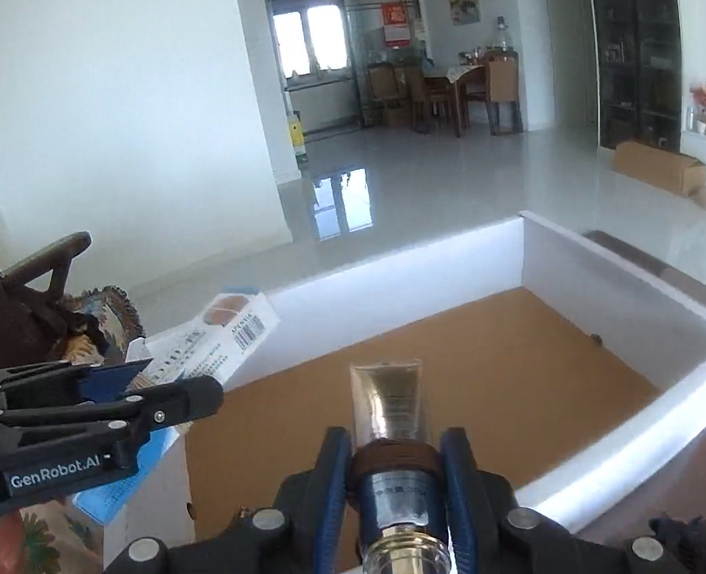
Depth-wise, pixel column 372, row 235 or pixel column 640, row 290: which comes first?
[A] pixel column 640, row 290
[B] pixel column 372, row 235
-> A
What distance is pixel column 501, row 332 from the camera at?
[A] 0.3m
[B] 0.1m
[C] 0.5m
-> C
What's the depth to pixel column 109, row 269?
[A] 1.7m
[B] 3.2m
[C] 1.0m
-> A
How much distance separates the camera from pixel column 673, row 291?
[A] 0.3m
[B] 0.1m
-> A
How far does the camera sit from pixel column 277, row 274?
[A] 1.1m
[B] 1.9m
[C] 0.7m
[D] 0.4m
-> B
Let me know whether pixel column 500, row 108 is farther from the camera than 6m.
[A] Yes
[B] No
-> B
